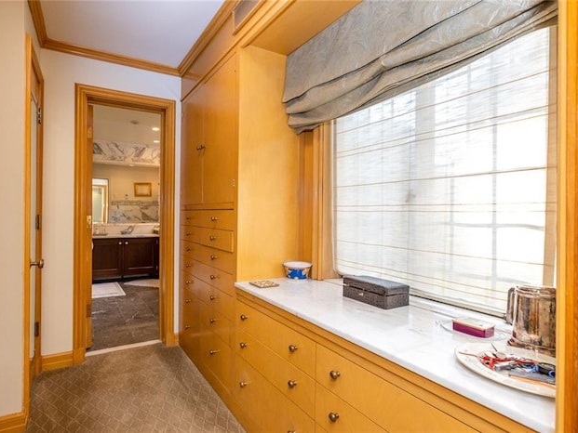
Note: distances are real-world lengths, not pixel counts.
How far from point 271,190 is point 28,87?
1473mm

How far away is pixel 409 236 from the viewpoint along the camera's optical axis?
62.9 inches

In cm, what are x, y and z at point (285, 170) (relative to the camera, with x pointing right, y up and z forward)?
(-2, 29, 213)

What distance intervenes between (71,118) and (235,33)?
5.24 feet

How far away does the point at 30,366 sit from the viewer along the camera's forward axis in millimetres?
2223

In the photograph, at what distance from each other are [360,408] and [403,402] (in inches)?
7.5

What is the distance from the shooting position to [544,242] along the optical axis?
1.11m

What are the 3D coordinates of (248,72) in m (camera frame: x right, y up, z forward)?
(-0.24, 0.86, 2.02)

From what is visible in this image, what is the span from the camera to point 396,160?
165cm

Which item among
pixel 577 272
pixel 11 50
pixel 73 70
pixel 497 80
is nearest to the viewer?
pixel 577 272

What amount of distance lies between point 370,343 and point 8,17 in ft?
7.86

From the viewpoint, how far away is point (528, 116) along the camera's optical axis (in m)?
1.16

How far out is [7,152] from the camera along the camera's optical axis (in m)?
1.82

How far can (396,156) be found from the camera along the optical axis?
1.65m

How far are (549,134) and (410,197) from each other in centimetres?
59

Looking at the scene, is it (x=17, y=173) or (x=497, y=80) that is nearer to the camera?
(x=497, y=80)

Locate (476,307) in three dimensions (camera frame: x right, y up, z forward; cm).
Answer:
(74, -36, 134)

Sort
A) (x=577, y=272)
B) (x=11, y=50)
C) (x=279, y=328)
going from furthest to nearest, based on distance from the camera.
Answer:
(x=11, y=50) > (x=279, y=328) > (x=577, y=272)

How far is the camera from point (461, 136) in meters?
1.38

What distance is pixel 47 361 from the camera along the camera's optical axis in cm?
259

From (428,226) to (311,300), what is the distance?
0.62 m

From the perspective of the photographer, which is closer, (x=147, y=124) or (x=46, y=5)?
(x=46, y=5)
